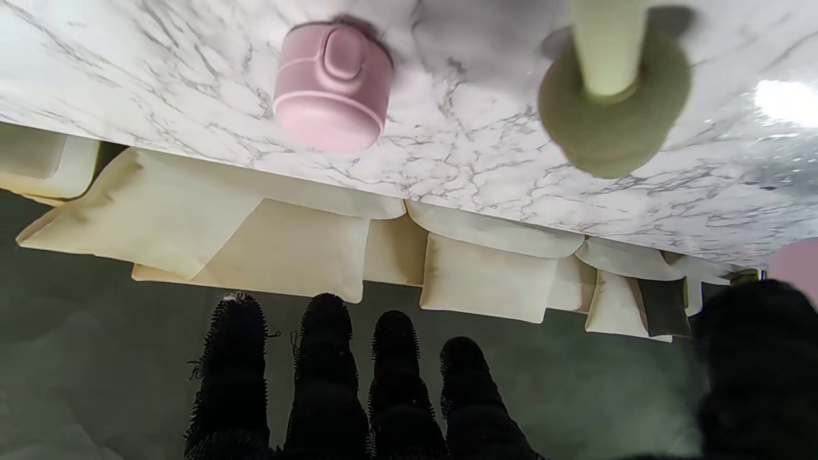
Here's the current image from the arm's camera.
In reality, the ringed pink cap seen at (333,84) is 58 mm wide.
